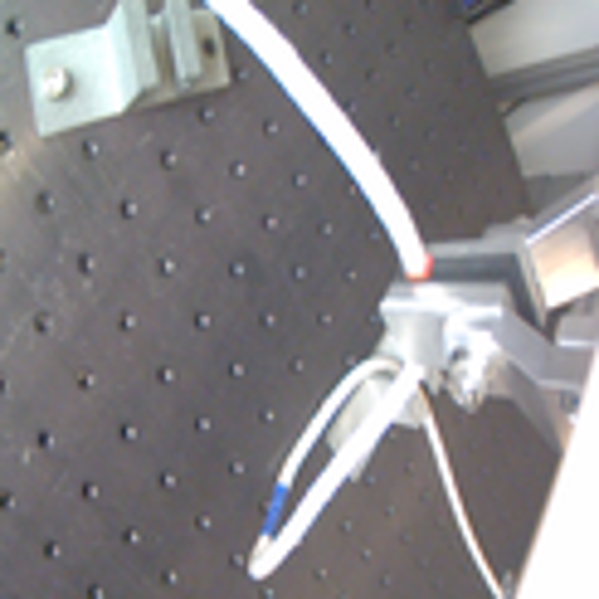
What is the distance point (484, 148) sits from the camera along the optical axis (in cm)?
36.0

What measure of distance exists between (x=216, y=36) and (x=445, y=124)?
0.174m

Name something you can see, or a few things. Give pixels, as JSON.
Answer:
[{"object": "cable", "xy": [357, 172]}, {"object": "blue band", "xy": [280, 508]}]

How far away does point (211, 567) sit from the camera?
23.2cm

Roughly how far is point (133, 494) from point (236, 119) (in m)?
0.138

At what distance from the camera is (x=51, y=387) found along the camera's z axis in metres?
0.188

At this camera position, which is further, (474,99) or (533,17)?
(533,17)

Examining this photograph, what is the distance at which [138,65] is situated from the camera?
18.0 centimetres

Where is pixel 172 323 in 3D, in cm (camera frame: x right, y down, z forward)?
(-5.6, 0.8, 22.1)

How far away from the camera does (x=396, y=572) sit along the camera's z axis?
1.016 feet

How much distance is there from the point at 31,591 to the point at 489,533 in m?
0.328

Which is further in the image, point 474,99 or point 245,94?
point 474,99

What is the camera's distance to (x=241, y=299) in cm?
24.1

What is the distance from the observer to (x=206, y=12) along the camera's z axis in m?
0.223

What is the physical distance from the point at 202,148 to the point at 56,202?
6.9 cm

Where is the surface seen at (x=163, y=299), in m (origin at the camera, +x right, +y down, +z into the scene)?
(-0.059, 0.000, 0.218)

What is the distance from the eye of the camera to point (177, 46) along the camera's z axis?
0.191 m

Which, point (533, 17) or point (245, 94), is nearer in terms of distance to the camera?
point (245, 94)
